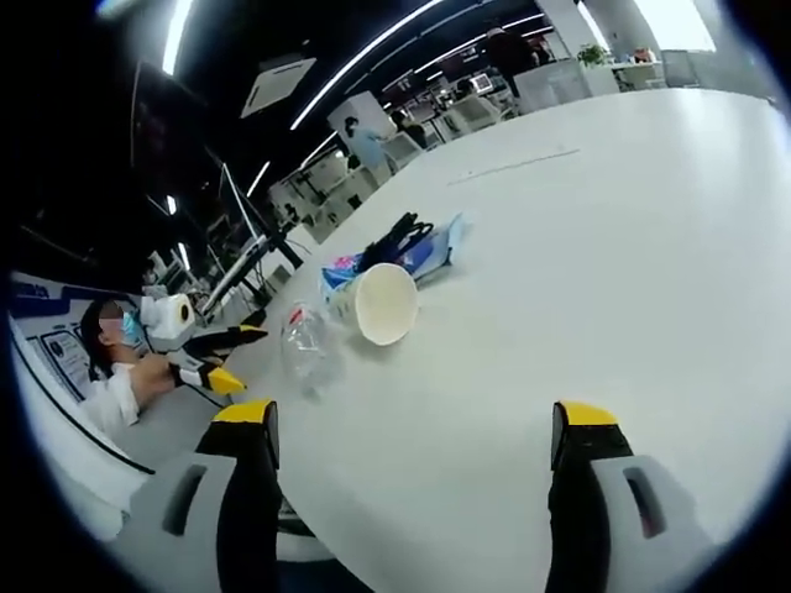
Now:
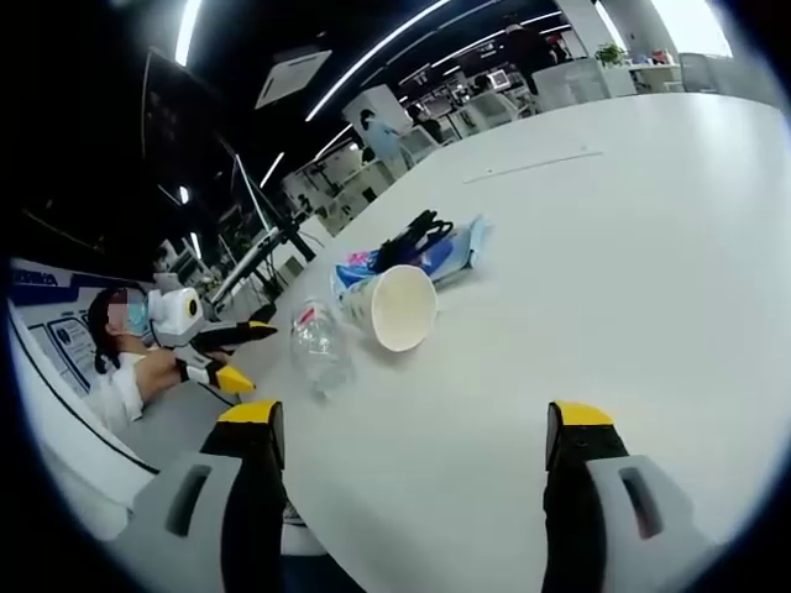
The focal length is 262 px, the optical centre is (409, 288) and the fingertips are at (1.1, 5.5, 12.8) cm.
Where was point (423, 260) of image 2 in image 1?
[405, 259]
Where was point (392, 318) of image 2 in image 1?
[376, 313]
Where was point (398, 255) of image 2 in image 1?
[381, 256]
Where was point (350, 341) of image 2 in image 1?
[338, 339]
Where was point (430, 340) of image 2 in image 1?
[414, 334]
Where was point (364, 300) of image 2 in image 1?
[349, 297]
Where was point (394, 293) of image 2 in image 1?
[377, 289]
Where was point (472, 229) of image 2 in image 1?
[451, 227]
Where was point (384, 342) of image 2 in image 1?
[369, 336]
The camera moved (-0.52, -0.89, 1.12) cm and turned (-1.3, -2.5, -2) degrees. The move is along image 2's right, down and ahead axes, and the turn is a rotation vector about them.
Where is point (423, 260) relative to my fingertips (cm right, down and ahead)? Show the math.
Same point in image 1: (405, 259)
Lens distortion: small
Corrected for the turn = (405, 259) rotated by (1.3, 2.5, 2) degrees = (418, 253)
Parallax in y = 253 - 260 = -7 px, too small to triangulate
Estimated depth ~ 29.2 cm
Right of the camera = (x - centre x) * depth / focal length = (423 - 409) * 29.2 / 262 = 1.6 cm
Down from the camera = (y - centre y) * depth / focal length = (260 - 288) * 29.2 / 262 = -3.1 cm
From the fingertips = (right, down, depth) - fingertips = (1.6, -3.1, 29.2) - (1.1, 5.5, 12.8) = (0.5, -8.6, 16.4) cm
Between the fingers? no
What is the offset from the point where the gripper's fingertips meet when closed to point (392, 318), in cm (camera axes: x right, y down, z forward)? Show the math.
Same point in image 1: (376, 313)
Lens distortion: small
Corrected for the turn = (376, 313) rotated by (1.3, 2.5, 2) degrees = (387, 306)
Parallax in y = 306 - 318 = -12 px
Pixels from centre = 306 - 288 = 18 px
Depth = (focal length * move down - pixels from centre * move ahead) / parallax = (262 * (-0.89) - 18 * 1.12) / (-12) = (-233.18 - 20.16) / (-12) = -253.34 / (-12) = 21.1 cm
Right of the camera = (x - centre x) * depth / focal length = (392 - 409) * 21.1 / 262 = -1.4 cm
Down from the camera = (y - centre y) * depth / focal length = (318 - 288) * 21.1 / 262 = 2.4 cm
From the fingertips = (right, down, depth) - fingertips = (-1.4, 2.4, 21.1) - (1.1, 5.5, 12.8) = (-2.5, -3.1, 8.3) cm
Between the fingers? no
